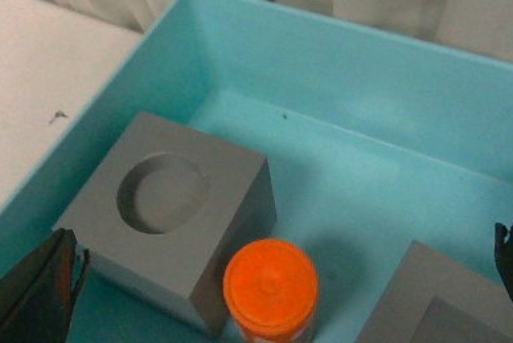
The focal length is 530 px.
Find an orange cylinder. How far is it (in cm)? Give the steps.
Position in the image: (270, 288)
Opposite edges: (225, 299), (316, 299)
Apparent size = 316 - 225 = 91 px
True size: about 4.3 cm
Depth = focal length * true size / apparent size = 530 * 4.3 / 91 = 25.0 cm
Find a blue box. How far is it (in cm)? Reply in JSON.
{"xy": [397, 141], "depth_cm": 38.2}
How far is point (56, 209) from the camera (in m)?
0.308
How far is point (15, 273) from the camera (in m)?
0.084
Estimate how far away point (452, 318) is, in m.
0.241
